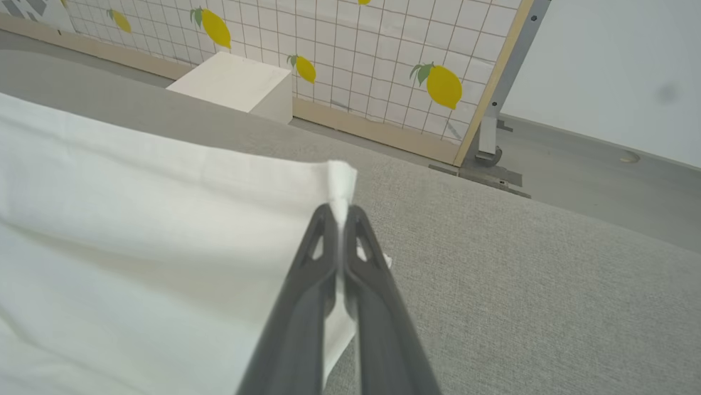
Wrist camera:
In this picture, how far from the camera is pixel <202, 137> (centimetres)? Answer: about 34.9 cm
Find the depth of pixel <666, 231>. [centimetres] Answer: about 83.3 cm
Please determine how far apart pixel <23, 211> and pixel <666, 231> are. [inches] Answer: about 44.1 in
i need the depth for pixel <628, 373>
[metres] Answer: about 0.236 m
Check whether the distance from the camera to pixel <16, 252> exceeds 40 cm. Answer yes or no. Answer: no
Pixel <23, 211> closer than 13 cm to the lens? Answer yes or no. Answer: no
